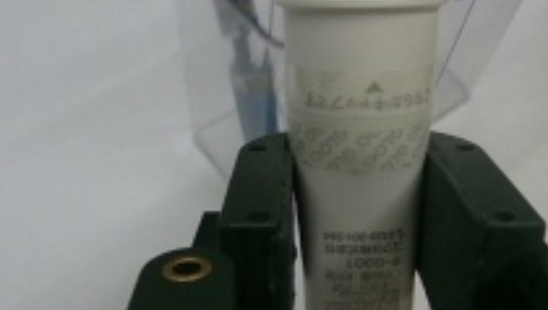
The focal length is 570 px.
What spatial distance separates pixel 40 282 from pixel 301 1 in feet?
0.574

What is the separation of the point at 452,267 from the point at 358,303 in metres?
0.022

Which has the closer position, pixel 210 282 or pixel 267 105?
pixel 210 282

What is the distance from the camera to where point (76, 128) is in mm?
259

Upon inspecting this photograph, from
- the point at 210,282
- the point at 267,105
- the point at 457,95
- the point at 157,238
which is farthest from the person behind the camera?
the point at 457,95

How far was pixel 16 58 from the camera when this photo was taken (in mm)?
279

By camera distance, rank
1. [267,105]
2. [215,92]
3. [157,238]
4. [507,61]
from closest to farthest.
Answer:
[267,105] → [215,92] → [157,238] → [507,61]

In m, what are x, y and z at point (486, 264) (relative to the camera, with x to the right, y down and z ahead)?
(0.030, 0.015, 0.077)

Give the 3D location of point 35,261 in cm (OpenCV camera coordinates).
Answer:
(-9.2, 4.2, 22.3)

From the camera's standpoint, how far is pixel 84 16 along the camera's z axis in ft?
0.970

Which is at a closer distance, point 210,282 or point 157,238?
point 210,282

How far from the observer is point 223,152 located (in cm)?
23.0

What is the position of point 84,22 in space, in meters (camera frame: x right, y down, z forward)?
(-0.093, -0.065, 0.294)

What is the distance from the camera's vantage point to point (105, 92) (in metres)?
0.270

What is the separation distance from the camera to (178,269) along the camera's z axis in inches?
3.05

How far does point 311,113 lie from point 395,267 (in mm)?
32

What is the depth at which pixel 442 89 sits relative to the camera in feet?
0.794

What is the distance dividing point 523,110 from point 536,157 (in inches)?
1.10

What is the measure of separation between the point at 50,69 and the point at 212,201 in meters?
0.105

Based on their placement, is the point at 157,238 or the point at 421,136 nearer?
the point at 421,136

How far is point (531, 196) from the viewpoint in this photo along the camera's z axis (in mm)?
248

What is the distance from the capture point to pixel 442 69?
223 mm
